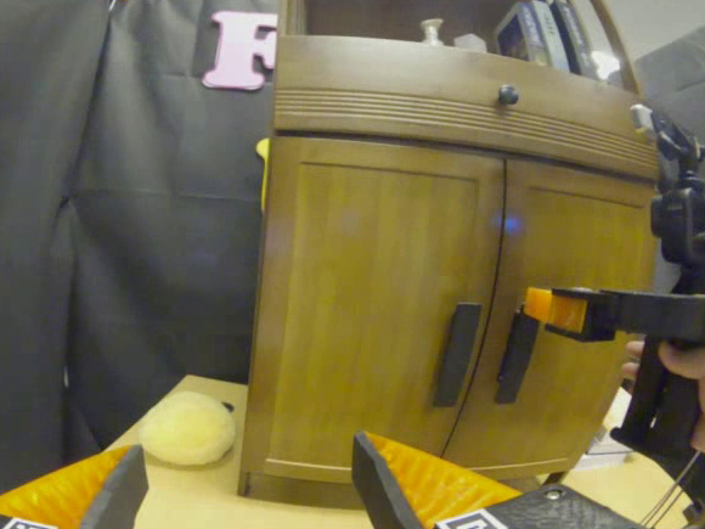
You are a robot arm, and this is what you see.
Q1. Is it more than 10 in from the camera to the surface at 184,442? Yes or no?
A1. Yes.

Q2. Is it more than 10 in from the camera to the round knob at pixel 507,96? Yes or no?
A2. Yes.

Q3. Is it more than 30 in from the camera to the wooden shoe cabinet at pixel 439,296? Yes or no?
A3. No.

